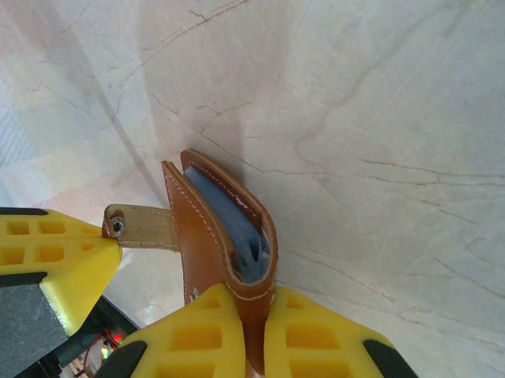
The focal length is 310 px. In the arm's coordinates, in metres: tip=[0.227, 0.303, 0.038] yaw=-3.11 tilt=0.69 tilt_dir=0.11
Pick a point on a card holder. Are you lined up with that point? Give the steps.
Card holder: at (207, 236)
Spot straight below the gripper: (303, 256)
Error right in the picture ≈ -0.022 m
Error up in the picture ≈ 0.015 m
Picture right, in the arm's axes = (cos(yaw), sin(yaw)) = (cos(-3.11), sin(-3.11)) = (-1.000, -0.032)
Picture up, in the arm's axes = (-sin(yaw), cos(yaw)) = (0.032, -1.000)
Move = error right · picture right + error up · picture up = -0.022 · (-1.000, -0.032) + 0.015 · (0.032, -1.000) = (0.022, -0.014) m
New position = tip + move = (0.227, 0.303) + (0.022, -0.014) = (0.249, 0.289) m
Distance to move = √(0.022² + (-0.014)²) = 0.026 m
Lined up (within 0.02 m)? 0.026 ≥ 0.02, so no
